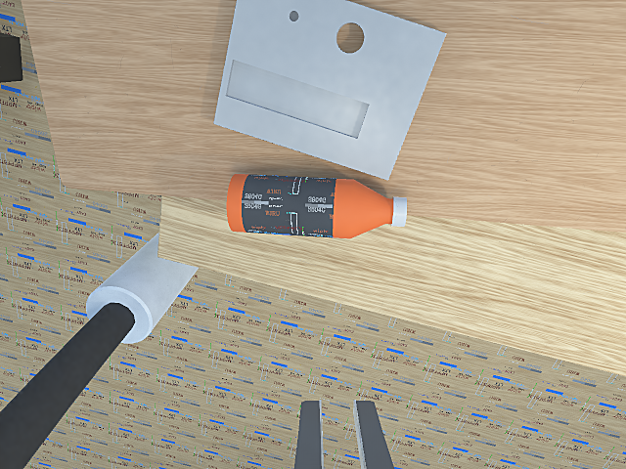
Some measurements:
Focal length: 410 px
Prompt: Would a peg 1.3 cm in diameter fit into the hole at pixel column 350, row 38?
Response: Yes

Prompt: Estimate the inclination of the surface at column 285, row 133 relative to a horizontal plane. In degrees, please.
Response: 0 deg

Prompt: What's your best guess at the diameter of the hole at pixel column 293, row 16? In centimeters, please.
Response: 0.9 cm

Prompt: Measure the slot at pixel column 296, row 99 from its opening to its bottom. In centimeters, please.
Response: 0.5 cm

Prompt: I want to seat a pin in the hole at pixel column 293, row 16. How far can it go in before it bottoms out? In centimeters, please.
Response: 0.8 cm

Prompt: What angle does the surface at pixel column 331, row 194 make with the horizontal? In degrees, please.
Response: 46 deg

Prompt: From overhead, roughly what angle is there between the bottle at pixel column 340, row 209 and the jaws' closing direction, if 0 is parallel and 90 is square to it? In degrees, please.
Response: 1 deg

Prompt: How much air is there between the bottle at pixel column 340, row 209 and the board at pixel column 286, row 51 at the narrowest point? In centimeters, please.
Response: 1.0 cm

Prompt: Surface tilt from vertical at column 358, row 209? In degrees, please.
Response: 56 deg

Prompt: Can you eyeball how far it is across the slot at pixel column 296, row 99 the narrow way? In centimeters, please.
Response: 3.5 cm

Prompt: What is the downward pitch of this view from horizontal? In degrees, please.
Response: 65 deg

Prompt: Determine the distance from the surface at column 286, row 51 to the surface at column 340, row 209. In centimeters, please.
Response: 15.8 cm

